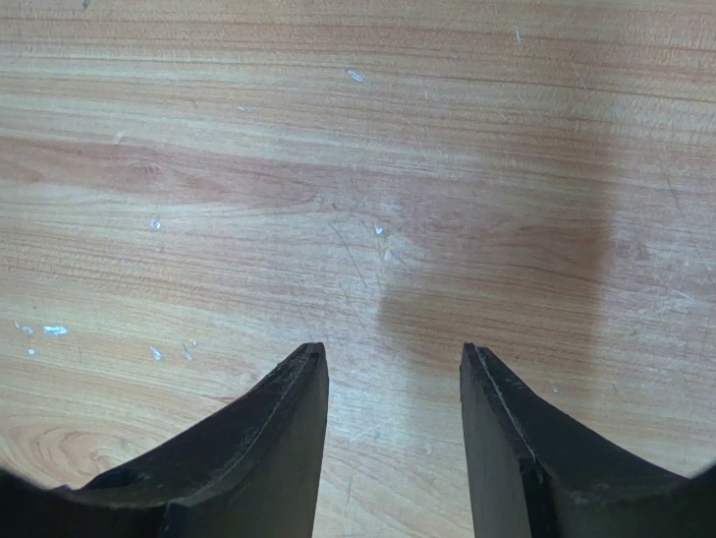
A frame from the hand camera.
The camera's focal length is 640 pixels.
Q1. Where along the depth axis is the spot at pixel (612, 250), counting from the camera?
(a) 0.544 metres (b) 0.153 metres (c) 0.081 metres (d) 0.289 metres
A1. b

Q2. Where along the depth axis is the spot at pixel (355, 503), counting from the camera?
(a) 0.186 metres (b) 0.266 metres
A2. a

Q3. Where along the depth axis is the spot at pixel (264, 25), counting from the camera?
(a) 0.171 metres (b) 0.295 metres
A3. a

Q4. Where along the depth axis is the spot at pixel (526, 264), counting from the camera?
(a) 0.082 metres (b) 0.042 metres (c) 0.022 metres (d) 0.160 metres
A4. d

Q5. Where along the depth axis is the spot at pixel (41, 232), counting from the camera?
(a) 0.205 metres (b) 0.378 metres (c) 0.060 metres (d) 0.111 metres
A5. a

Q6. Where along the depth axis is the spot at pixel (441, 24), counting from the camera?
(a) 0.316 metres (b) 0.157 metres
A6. b

